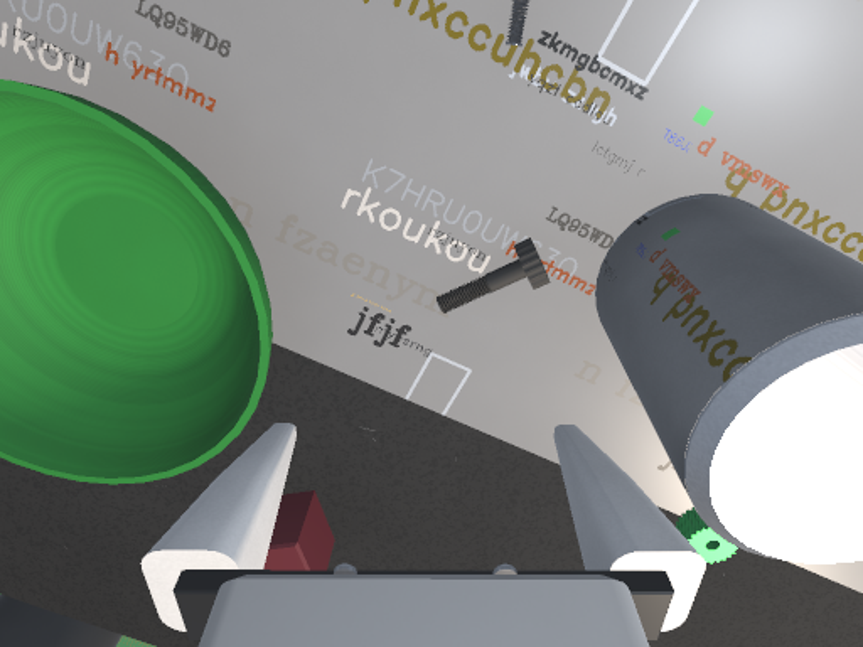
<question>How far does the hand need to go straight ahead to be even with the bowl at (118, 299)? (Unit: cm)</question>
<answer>Approximately 7.3 cm.</answer>
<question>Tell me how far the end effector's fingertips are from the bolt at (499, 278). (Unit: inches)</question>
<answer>About 2.7 in straight-line.</answer>
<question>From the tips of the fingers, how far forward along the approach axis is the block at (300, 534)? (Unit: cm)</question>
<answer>Roughly 4.0 cm ahead of the tips.</answer>
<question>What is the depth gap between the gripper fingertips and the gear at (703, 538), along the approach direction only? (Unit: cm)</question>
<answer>Still 4.4 cm.</answer>
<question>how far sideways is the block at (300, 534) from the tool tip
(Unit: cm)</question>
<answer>It's 5.9 cm left.</answer>
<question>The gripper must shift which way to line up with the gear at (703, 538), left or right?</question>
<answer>From what I can see, right.</answer>
